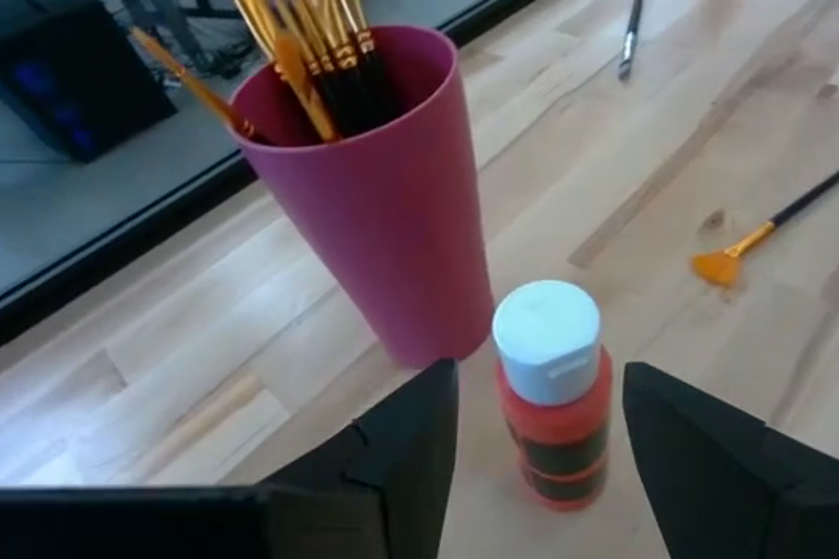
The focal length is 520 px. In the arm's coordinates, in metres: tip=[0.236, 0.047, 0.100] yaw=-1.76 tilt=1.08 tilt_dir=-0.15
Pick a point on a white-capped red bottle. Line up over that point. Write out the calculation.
White-capped red bottle: pixel (550, 390)
Going straight down, the gripper lands at: (544, 536)
Offset right in the picture ≈ 0.002 m
Offset up in the picture ≈ 0.010 m
Picture right, in the arm's axes = (cos(yaw), sin(yaw)) = (cos(-1.76), sin(-1.76)) = (-0.188, -0.982)
Picture up, in the arm's axes = (-sin(yaw), cos(yaw)) = (0.982, -0.188)
Move = offset right × picture right + offset up × picture up = 0.002 × (-0.188, -0.982) + 0.010 × (0.982, -0.188) = (0.009, -0.004) m
Goal = tip + move = (0.236, 0.047) + (0.009, -0.004) = (0.245, 0.043) m
Length of the move = √(0.009² + (-0.004)²) = 0.010 m
Already lined up (within 0.02 m)? 0.010 < 0.02, so yes
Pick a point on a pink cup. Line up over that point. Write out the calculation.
Pink cup: pixel (371, 190)
Going straight down, the gripper lands at: (544, 536)
Offset right in the picture ≈ -0.047 m
Offset up in the picture ≈ 0.067 m
Picture right, in the arm's axes = (cos(yaw), sin(yaw)) = (cos(-1.76), sin(-1.76)) = (-0.188, -0.982)
Picture up, in the arm's axes = (-sin(yaw), cos(yaw)) = (0.982, -0.188)
Move = offset right × picture right + offset up × picture up = -0.047 × (-0.188, -0.982) + 0.067 × (0.982, -0.188) = (0.075, 0.034) m
Goal = tip + move = (0.236, 0.047) + (0.075, 0.034) = (0.311, 0.081) m
Length of the move = √(0.075² + 0.034²) = 0.082 m
Already lined up (within 0.02 m)? 0.082 ≥ 0.02, so no
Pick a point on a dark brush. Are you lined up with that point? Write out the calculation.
Dark brush: pixel (632, 32)
Going straight down, the gripper lands at: (544, 536)
Offset right in the picture ≈ 0.094 m
Offset up in the picture ≈ 0.371 m
Picture right, in the arm's axes = (cos(yaw), sin(yaw)) = (cos(-1.76), sin(-1.76)) = (-0.188, -0.982)
Picture up, in the arm's axes = (-sin(yaw), cos(yaw)) = (0.982, -0.188)
Move = offset right × picture right + offset up × picture up = 0.094 × (-0.188, -0.982) + 0.371 × (0.982, -0.188) = (0.347, -0.162) m
Goal = tip + move = (0.236, 0.047) + (0.347, -0.162) = (0.583, -0.115) m
Length of the move = √(0.347² + (-0.162)²) = 0.383 m
Lined up (within 0.02 m)? 0.383 ≥ 0.02, so no
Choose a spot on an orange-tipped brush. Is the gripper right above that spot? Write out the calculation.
Orange-tipped brush: pixel (801, 201)
Going straight down, the gripper lands at: (544, 536)
Offset right in the picture ≈ 0.146 m
Offset up in the picture ≈ 0.158 m
Picture right, in the arm's axes = (cos(yaw), sin(yaw)) = (cos(-1.76), sin(-1.76)) = (-0.188, -0.982)
Picture up, in the arm's axes = (-sin(yaw), cos(yaw)) = (0.982, -0.188)
Move = offset right × picture right + offset up × picture up = 0.146 × (-0.188, -0.982) + 0.158 × (0.982, -0.188) = (0.128, -0.173) m
Goal = tip + move = (0.236, 0.047) + (0.128, -0.173) = (0.364, -0.126) m
Length of the move = √(0.128² + (-0.173)²) = 0.215 m
Lined up (within 0.02 m)? 0.215 ≥ 0.02, so no
